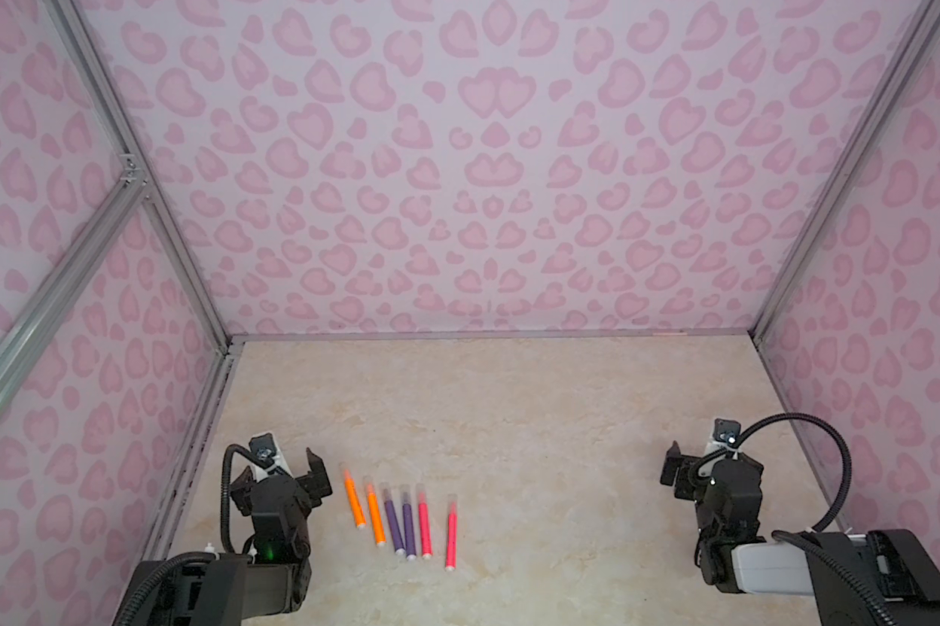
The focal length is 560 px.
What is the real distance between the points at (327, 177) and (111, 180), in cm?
33.8
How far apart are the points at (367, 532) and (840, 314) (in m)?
0.930
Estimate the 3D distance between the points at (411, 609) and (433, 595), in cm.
4.0
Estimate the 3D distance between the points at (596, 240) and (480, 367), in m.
0.342
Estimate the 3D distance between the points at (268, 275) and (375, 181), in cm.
31.3
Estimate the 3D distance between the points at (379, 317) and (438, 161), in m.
0.380
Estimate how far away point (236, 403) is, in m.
1.128
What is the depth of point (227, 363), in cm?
121.9
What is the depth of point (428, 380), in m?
1.162
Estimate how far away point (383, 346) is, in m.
1.222
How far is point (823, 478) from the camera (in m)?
1.056
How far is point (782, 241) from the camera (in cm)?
108.6
